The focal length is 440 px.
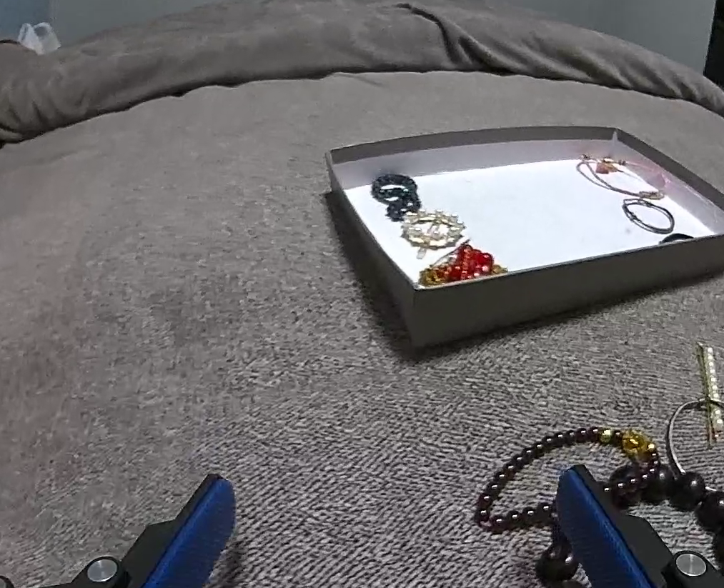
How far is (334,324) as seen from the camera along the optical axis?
0.729ft

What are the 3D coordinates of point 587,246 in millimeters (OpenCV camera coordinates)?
(149, -36, 266)

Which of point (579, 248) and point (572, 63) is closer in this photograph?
point (579, 248)

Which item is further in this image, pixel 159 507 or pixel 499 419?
pixel 499 419

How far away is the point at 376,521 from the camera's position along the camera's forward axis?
134mm

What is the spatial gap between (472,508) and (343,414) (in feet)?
0.213

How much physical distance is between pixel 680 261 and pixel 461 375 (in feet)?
0.533

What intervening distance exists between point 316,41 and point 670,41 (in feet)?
6.335

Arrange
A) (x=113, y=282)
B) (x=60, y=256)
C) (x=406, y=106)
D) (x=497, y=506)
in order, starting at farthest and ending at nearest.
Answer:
(x=406, y=106) > (x=60, y=256) > (x=113, y=282) > (x=497, y=506)

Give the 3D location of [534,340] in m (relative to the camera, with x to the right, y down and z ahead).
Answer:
(0.083, 0.021, 0.201)

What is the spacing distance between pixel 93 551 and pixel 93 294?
0.179 m

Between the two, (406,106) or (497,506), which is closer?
(497,506)

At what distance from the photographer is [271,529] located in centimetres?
13.2

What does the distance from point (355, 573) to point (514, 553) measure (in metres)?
0.054

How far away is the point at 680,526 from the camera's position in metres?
0.116

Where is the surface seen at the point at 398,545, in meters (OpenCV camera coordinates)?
(0.011, 0.081, 0.126)

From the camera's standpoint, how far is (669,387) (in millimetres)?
169

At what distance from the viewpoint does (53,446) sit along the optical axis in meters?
0.166

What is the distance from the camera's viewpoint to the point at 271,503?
5.55 inches

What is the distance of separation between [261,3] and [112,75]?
1.858ft

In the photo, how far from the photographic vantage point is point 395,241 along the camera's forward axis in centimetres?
27.8

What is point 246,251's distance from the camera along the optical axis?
0.910 ft

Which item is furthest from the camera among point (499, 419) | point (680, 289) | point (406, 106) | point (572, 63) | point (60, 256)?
point (572, 63)
